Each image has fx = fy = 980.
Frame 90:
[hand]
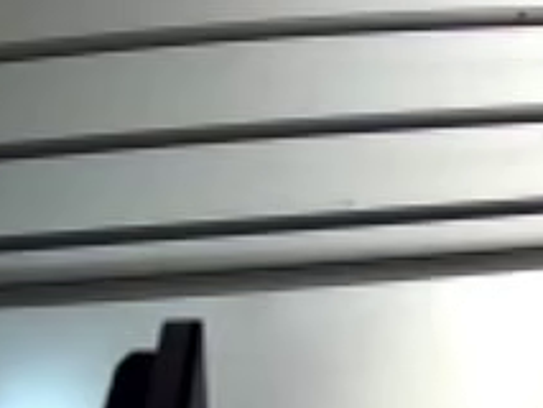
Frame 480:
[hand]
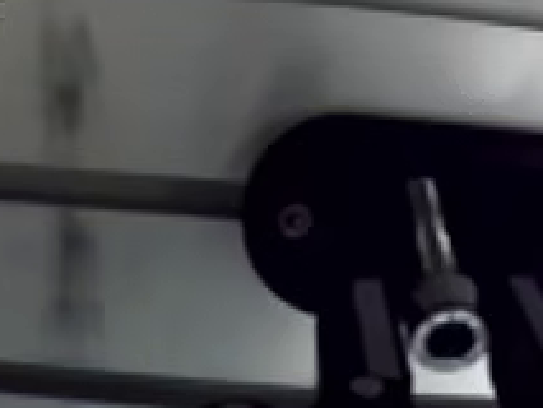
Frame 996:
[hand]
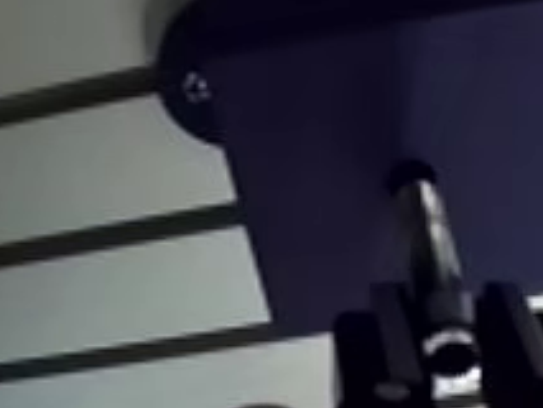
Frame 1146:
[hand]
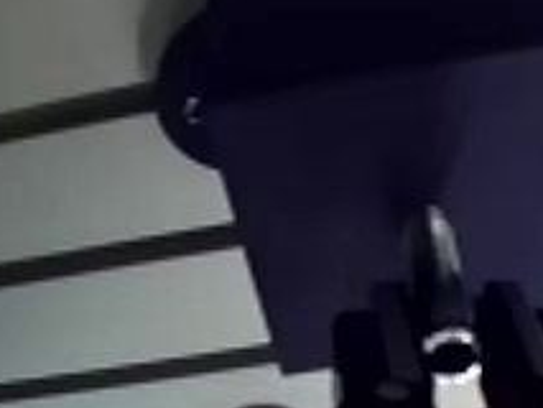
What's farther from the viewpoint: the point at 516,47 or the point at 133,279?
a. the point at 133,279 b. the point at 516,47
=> a
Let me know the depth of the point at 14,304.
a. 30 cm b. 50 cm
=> a
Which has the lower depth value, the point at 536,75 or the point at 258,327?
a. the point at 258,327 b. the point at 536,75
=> b
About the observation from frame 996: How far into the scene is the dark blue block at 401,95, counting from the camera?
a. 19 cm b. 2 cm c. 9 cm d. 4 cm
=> a
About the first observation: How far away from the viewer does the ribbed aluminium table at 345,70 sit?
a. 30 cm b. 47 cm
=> b
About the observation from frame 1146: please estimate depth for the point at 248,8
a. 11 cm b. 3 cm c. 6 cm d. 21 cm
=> d
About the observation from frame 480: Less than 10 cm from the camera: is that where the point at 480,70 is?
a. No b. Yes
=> a
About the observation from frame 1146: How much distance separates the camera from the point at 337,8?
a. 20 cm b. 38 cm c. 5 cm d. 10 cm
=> a
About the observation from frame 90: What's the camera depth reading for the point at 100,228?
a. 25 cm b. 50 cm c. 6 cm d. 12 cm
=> b
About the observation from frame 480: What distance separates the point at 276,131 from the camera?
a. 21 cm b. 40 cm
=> a
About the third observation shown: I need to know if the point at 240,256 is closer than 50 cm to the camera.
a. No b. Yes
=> b
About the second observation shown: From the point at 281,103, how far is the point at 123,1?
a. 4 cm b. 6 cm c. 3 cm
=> a
